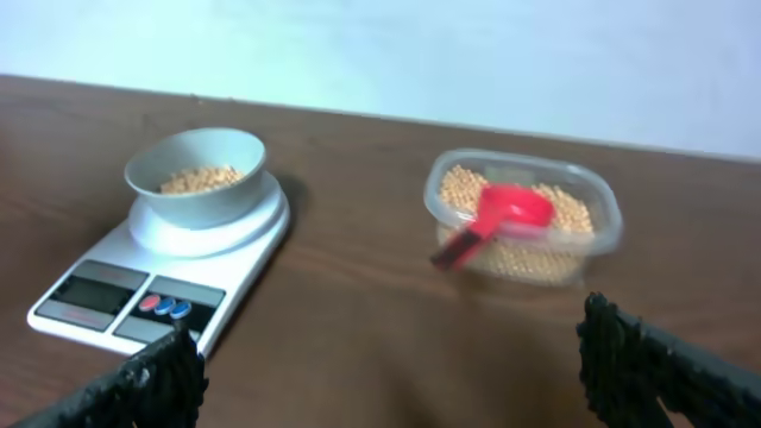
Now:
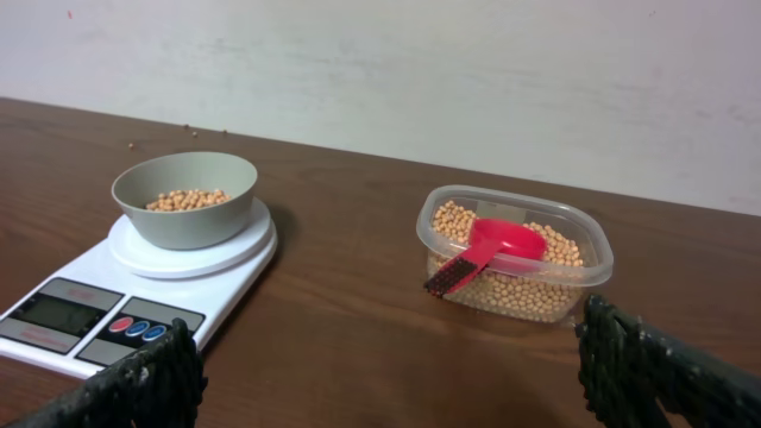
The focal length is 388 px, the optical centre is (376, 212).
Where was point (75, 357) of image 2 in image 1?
[112, 333]
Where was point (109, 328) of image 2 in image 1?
[140, 306]
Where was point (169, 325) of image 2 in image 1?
[192, 301]
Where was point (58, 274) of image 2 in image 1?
[87, 256]
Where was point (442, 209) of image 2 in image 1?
[449, 174]
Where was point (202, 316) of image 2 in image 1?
[222, 293]
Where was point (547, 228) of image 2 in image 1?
[556, 189]
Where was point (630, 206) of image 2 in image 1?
[645, 159]
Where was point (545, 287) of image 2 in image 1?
[553, 253]
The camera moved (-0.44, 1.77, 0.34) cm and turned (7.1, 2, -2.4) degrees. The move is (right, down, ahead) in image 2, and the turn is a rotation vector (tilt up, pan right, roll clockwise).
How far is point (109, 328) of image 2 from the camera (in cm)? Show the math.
In image 1: (140, 306)
Lens distortion: small
With the camera's turn undone = (140, 306) rotated by (-7.1, -2, 2.4) degrees = (106, 351)
Parallax in y = 351 - 328 = 23 px
Pixels from centre = 351 - 212 = 139 px
Depth = (focal length * move down - pixels from centre * move ahead) / parallax = (388 * 1.77 - 139 * 0.34) / 23 = (686.76 - 47.26) / 23 = 639.5 / 23 = 27.8 cm
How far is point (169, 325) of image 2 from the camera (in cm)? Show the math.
In image 1: (192, 301)
Lens distortion: small
With the camera's turn undone = (192, 301) rotated by (-7.1, -2, 2.4) degrees = (163, 347)
Parallax in y = 347 - 325 = 22 px
Pixels from centre = 347 - 212 = 135 px
Depth = (focal length * move down - pixels from centre * move ahead) / parallax = (388 * 1.77 - 135 * 0.34) / 22 = (686.76 - 45.9) / 22 = 640.86 / 22 = 29.1 cm
